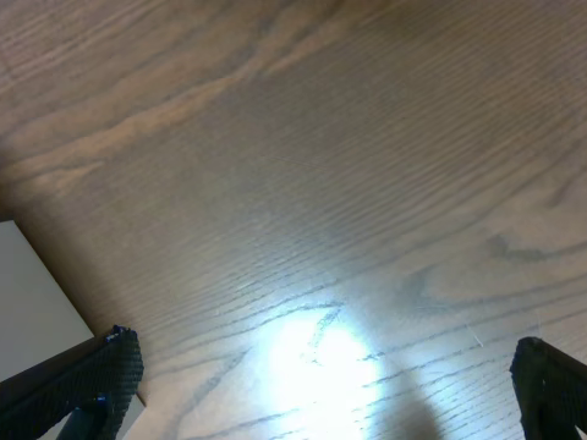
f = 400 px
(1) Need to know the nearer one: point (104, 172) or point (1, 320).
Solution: point (1, 320)
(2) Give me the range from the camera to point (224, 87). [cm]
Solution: approximately 29.2 cm
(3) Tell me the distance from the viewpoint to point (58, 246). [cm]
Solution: approximately 32.7 cm
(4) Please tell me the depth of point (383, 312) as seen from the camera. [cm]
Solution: approximately 30.7 cm
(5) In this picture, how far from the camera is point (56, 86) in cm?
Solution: approximately 30.6 cm
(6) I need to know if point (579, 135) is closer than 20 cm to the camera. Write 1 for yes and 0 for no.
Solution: 0
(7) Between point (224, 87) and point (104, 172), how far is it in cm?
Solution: approximately 11.3 cm
